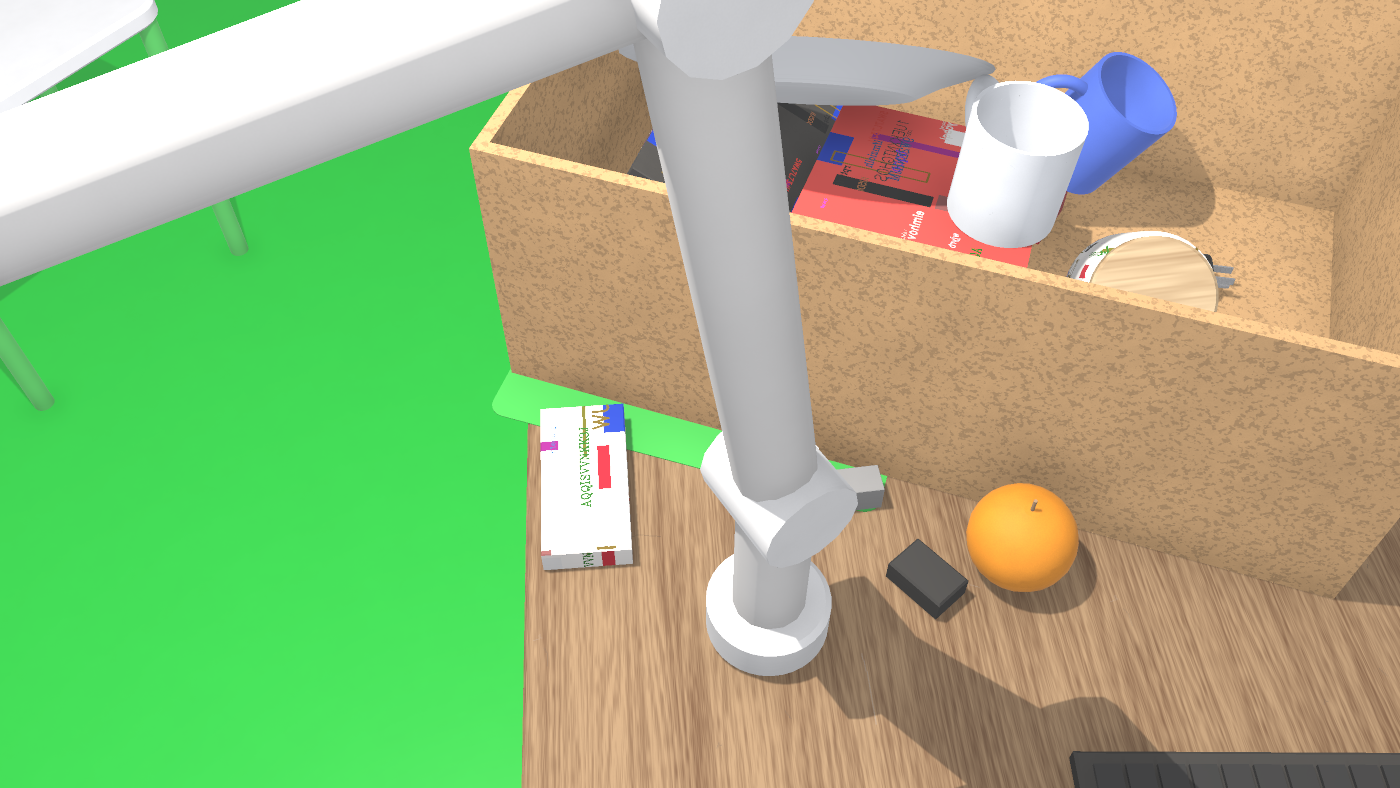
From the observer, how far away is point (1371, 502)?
2.418 feet

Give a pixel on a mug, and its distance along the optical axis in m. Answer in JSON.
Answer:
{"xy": [1107, 124], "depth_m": 0.927}

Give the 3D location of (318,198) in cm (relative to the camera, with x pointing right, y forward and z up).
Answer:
(-64.2, 206.1, 32.9)

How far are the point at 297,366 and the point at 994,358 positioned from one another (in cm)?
133.2

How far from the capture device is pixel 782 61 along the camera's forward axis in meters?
0.764

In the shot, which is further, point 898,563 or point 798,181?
point 798,181

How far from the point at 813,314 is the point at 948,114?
412 millimetres

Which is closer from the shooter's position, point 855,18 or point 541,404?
point 541,404

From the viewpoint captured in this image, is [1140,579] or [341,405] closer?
[1140,579]

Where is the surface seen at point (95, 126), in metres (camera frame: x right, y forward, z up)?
(-0.177, 0.358, 0.078)

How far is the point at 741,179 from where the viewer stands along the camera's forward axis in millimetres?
450

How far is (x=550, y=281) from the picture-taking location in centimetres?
84.1

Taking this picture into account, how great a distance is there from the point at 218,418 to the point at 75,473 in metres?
0.201

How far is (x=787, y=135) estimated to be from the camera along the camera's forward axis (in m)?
0.995

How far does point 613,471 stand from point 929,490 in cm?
22.5

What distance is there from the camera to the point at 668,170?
0.459 metres

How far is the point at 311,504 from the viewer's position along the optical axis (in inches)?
65.97

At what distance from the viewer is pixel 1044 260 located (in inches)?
39.79
